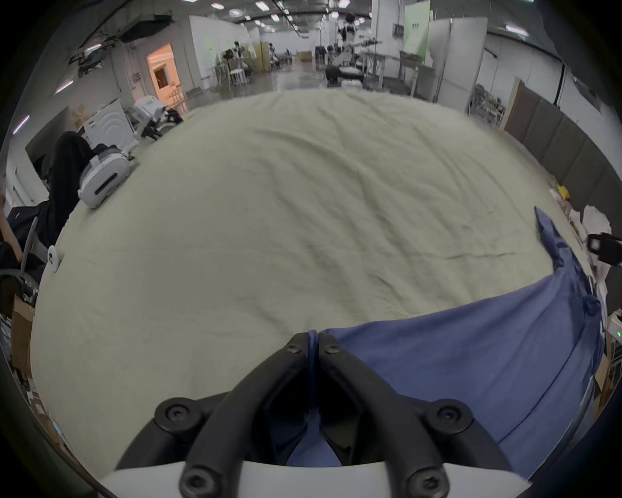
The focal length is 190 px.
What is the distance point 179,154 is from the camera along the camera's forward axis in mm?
319

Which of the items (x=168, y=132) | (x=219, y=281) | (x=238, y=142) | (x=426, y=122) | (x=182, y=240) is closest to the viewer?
(x=219, y=281)

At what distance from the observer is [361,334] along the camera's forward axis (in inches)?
4.94

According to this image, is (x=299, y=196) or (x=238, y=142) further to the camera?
(x=238, y=142)

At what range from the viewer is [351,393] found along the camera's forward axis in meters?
0.059

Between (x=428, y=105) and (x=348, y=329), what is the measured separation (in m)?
0.878

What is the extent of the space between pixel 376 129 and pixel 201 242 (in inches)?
14.78

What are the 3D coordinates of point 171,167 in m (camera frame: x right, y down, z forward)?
(-0.273, -0.161, 0.290)

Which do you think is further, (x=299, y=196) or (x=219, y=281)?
(x=299, y=196)

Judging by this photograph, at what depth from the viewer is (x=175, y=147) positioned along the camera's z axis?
0.352 m

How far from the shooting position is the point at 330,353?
0.082 m

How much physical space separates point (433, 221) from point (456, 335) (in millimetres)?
129

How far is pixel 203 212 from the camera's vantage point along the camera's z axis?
0.683ft

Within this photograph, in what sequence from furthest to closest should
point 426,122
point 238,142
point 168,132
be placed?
point 168,132 > point 426,122 > point 238,142

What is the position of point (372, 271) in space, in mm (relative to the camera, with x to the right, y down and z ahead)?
(54, 19, 161)

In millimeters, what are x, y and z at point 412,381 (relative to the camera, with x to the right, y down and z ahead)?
(74, 97, 106)

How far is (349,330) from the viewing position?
127mm

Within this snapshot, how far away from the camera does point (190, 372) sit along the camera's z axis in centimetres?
11.4

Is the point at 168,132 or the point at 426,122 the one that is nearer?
the point at 426,122

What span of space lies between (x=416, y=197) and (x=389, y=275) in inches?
4.80

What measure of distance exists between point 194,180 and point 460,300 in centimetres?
37.3

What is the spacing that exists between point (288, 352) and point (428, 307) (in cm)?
12.5

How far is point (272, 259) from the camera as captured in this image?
0.170m
